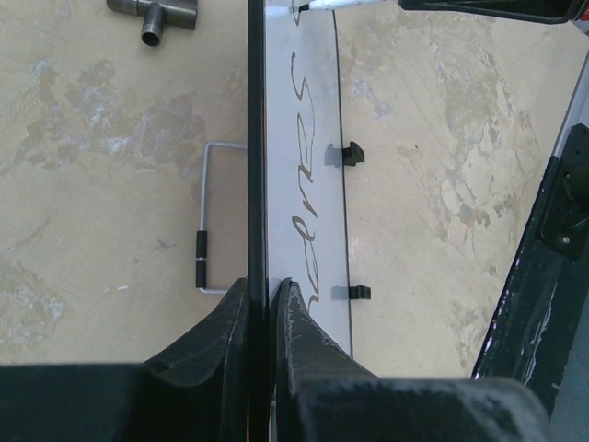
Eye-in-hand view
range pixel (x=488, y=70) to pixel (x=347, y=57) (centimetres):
21.8
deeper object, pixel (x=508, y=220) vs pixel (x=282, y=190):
pixel (x=508, y=220)
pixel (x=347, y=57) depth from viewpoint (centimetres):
48.6
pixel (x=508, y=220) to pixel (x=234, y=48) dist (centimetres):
40.2
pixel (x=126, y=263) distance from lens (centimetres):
36.3
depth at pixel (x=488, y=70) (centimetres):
55.5
